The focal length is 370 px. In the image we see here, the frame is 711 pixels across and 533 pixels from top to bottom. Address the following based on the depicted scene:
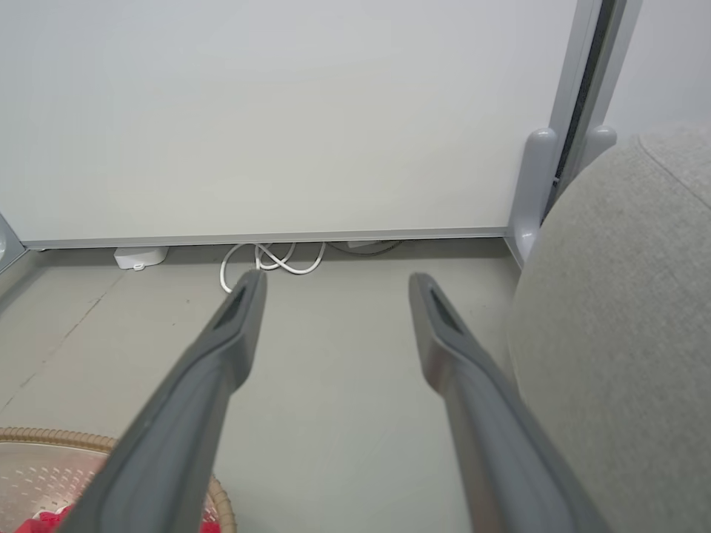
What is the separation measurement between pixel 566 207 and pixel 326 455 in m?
0.360

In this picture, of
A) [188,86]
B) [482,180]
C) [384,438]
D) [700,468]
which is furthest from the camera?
[482,180]

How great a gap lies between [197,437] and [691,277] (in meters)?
0.211

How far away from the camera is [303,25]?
1.437 ft

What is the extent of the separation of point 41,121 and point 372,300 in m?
0.593

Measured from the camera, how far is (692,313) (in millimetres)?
159

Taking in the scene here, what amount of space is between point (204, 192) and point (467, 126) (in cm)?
42.3

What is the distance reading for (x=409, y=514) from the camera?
37.1 cm

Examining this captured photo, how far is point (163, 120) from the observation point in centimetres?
51.7

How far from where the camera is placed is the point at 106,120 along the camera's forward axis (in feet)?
1.706

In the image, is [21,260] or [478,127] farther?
[21,260]

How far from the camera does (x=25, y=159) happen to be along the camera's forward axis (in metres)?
0.565

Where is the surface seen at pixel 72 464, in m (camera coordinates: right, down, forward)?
(-0.253, 0.178, 0.304)

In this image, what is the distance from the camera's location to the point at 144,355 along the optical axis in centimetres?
54.6

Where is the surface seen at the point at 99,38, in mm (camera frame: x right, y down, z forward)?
(-338, -303, 449)

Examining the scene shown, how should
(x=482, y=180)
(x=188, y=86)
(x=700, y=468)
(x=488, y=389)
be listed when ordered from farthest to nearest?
(x=482, y=180), (x=188, y=86), (x=700, y=468), (x=488, y=389)

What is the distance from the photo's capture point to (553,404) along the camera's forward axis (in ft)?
0.854

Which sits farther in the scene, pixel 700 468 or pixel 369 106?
pixel 369 106

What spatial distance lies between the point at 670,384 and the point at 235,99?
0.537m

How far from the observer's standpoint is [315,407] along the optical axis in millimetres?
469

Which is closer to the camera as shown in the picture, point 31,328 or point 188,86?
point 188,86

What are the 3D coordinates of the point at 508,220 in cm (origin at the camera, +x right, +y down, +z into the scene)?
(25.2, -7.5, 60.8)

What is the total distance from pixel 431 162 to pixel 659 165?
34.7 cm
